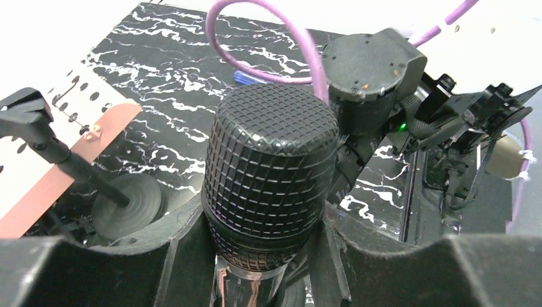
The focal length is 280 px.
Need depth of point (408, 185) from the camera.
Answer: 40.6 centimeters, roughly.
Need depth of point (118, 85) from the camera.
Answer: 56.3 centimeters, roughly.
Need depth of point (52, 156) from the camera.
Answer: 27.5 centimeters, roughly.
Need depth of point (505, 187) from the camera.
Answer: 39.1 centimeters, roughly.
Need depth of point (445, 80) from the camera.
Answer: 21.9 centimeters, roughly.
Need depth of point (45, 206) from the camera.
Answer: 33.2 centimeters, roughly.
